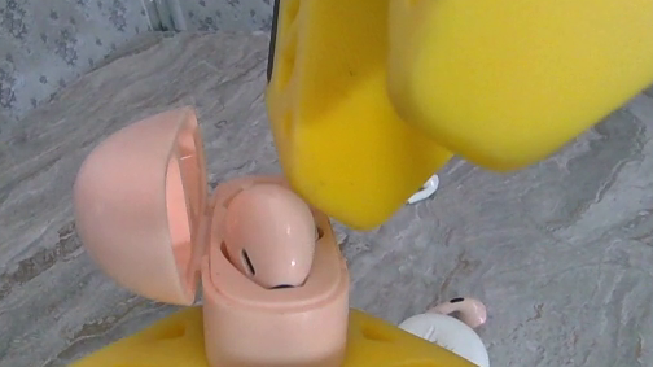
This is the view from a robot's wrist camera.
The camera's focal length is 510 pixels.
Query: Planning a pinch grasp on the pink earbud at (x=271, y=232): how wide is it?
Result: 13 millimeters
Query: The lid — how wide is it in reality?
Result: 19 millimeters
Query: Can you tell how far the lid is from the camera?
Result: 69 millimeters
Query: For this image, determine the depth of the pink earbud at (x=271, y=232).
Result: 67 millimeters
